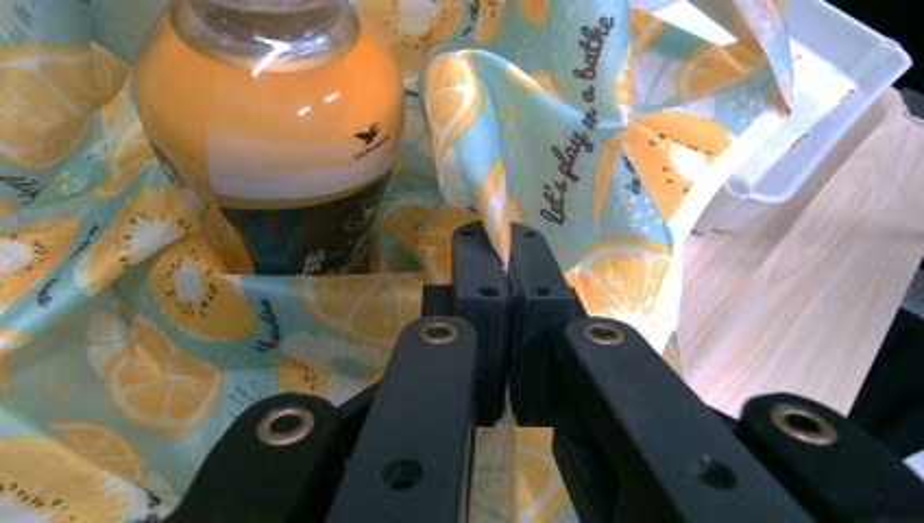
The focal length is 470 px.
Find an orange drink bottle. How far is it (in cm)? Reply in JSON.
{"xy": [277, 131], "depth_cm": 9.5}
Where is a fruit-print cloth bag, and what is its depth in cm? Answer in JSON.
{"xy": [567, 164], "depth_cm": 12.4}
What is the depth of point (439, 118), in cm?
11.3
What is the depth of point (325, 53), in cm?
9.6
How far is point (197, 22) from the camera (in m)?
0.09
